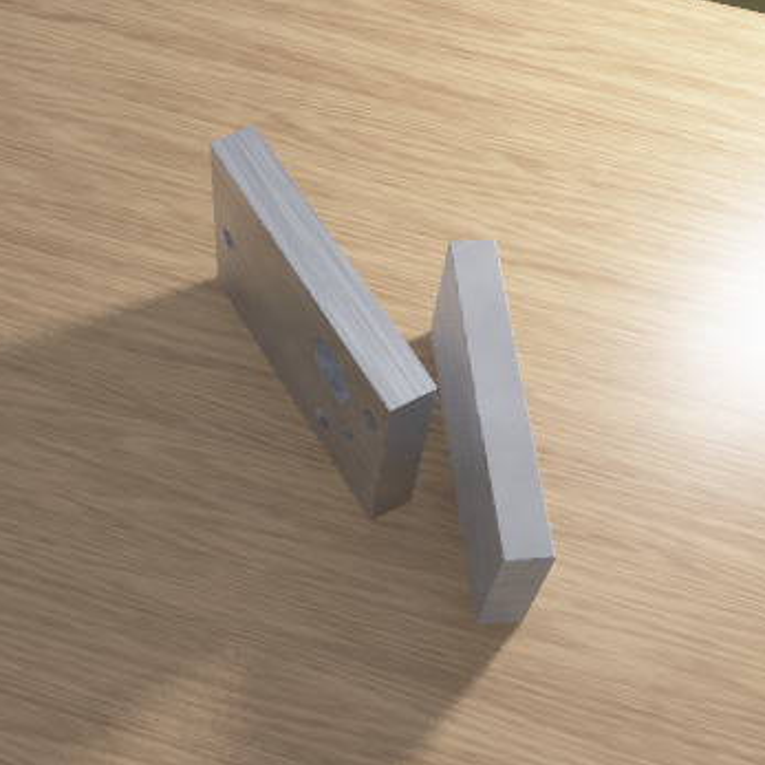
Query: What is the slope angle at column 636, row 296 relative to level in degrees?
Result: 0
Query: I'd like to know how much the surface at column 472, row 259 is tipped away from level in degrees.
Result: 0
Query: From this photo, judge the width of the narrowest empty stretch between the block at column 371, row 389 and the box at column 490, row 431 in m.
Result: 0.027
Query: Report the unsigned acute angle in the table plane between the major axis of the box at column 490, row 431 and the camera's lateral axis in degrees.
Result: 83
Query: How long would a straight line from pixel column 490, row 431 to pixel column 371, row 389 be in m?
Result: 0.074
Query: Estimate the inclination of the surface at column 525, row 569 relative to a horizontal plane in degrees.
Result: 89
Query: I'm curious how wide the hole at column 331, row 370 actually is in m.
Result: 0.039
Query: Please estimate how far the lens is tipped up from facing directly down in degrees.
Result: 31
